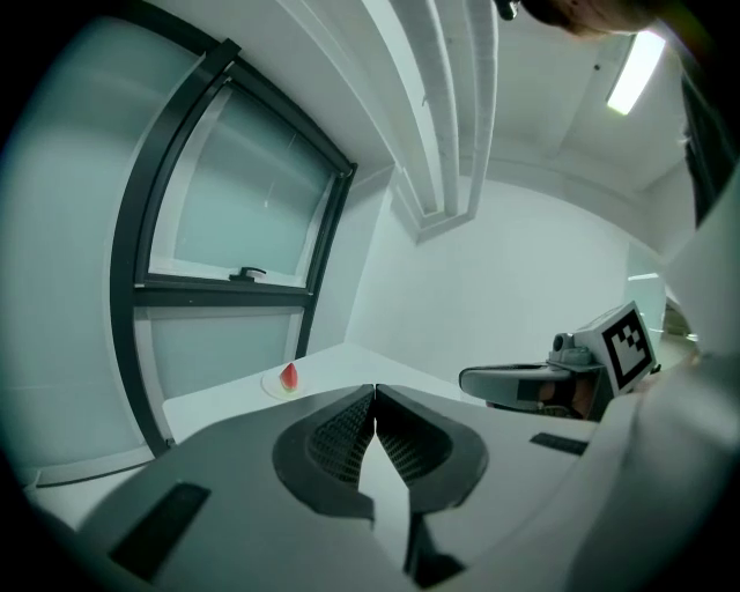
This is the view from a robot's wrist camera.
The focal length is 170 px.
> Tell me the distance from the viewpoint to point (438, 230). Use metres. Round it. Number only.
1.68
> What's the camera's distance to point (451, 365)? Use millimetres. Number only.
1554
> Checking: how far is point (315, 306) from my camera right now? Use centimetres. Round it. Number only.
104
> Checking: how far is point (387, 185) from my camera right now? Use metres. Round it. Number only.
0.87
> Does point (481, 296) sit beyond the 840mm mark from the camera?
Yes.
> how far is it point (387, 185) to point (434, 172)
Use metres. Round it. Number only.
0.63
